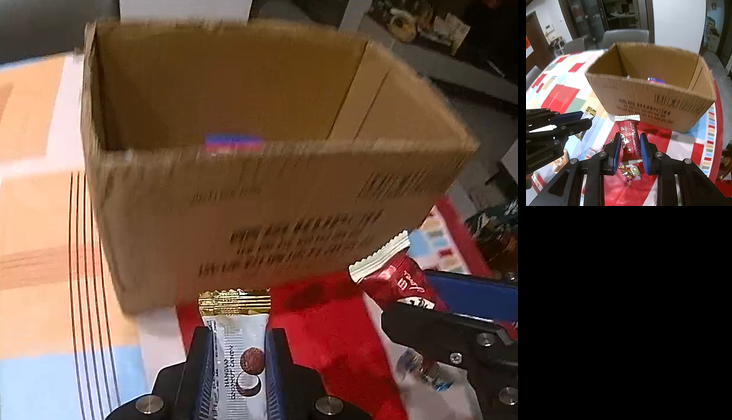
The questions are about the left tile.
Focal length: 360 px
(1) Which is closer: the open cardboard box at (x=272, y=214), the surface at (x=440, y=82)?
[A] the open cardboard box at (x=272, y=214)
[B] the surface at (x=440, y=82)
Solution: A
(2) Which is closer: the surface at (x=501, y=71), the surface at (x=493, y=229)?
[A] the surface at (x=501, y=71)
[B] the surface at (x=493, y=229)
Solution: B
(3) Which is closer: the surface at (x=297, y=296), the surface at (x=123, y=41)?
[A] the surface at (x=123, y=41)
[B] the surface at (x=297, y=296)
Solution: A
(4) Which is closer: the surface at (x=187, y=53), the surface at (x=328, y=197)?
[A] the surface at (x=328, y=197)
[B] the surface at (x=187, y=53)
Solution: A
